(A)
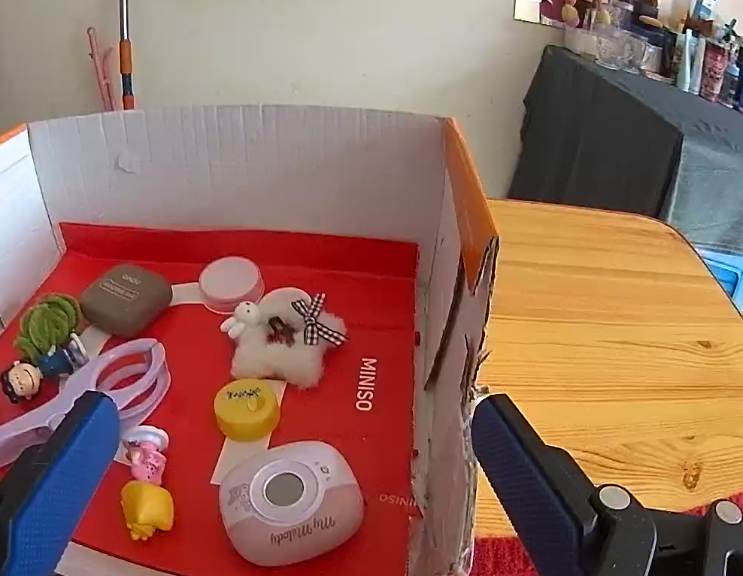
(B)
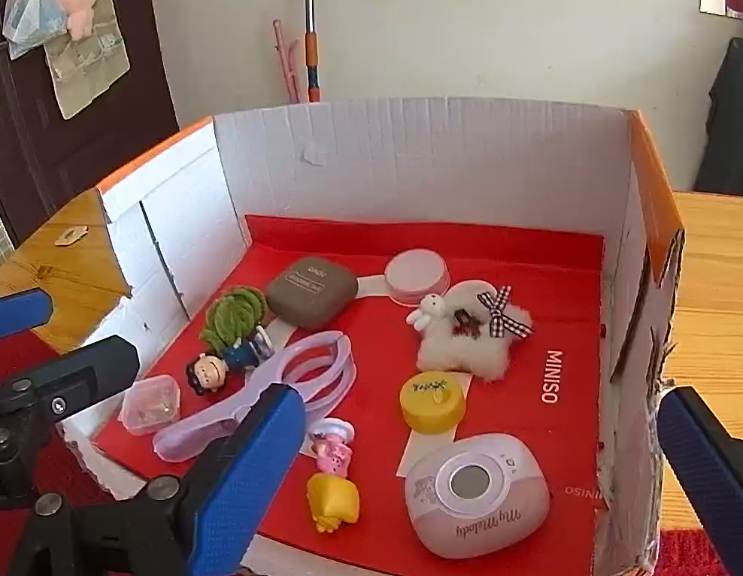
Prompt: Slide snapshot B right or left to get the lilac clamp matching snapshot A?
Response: Left

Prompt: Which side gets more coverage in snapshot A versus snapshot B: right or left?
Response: Right

